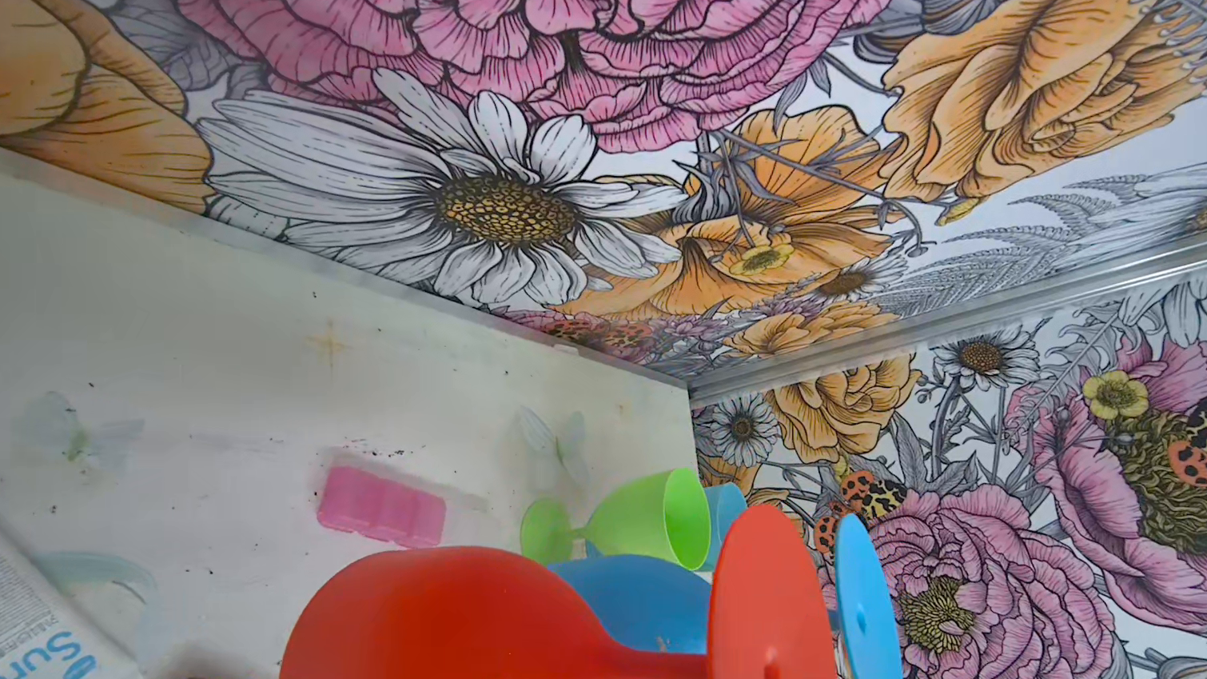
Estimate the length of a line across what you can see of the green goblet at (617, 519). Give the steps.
Physical size ≈ 18.5 cm
Opposite edges: (523, 519), (709, 519)
Apparent size = 709 - 523 = 186 px
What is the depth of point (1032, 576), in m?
0.70
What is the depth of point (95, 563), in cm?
27.5
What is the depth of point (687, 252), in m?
0.51
